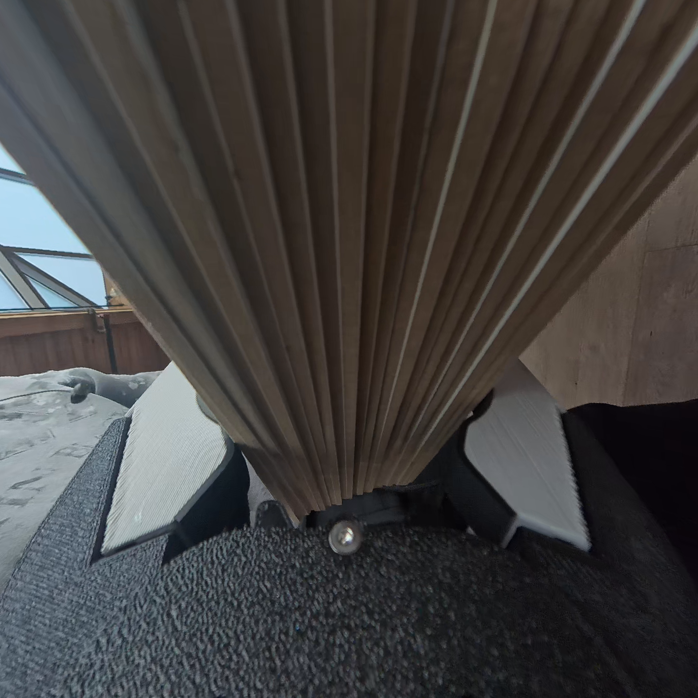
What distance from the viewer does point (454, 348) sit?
64mm

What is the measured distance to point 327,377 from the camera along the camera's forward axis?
63 millimetres

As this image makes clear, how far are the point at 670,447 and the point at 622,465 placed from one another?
34 millimetres

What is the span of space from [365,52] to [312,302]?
1.27 inches

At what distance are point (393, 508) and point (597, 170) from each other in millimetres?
170

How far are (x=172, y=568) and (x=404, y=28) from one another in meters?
0.080

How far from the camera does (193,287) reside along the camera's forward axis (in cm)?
4.6

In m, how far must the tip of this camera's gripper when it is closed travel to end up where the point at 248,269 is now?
0.108

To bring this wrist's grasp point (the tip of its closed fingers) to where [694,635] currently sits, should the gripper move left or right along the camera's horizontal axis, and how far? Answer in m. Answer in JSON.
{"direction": "right", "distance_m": 0.052}

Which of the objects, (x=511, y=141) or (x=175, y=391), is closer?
(x=511, y=141)

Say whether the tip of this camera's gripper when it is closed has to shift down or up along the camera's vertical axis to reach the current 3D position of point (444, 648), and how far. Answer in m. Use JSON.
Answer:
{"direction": "down", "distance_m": 0.055}

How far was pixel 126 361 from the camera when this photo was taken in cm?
354.5

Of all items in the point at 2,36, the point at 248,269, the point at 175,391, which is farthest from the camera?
the point at 175,391

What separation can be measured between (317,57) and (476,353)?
57 millimetres

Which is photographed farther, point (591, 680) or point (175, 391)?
point (175, 391)

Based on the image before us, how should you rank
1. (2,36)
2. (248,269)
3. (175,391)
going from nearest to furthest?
(2,36) < (248,269) < (175,391)

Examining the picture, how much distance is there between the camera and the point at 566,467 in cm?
6.8

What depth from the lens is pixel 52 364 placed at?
2668mm

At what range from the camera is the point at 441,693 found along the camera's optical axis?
3.7cm

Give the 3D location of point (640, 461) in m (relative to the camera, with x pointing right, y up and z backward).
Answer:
(0.217, -0.084, -0.218)

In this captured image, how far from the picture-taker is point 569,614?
43 millimetres

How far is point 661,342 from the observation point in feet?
2.334

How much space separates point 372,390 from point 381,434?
0.068ft

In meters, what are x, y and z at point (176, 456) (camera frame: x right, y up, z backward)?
(-0.041, -0.026, -0.070)

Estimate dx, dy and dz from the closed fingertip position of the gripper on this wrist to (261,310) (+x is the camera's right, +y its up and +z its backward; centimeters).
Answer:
(-1.5, -0.8, 10.2)

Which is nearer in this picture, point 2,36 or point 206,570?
point 2,36

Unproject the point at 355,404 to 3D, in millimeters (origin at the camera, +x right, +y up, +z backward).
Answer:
(2, -13, -71)
